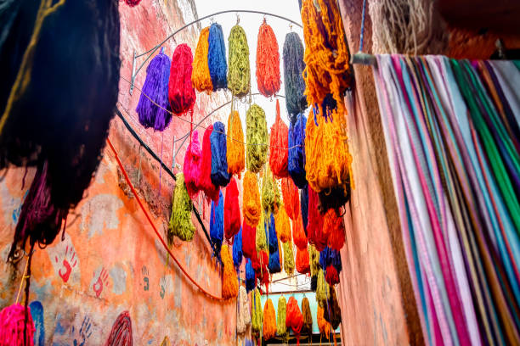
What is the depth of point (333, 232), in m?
2.475
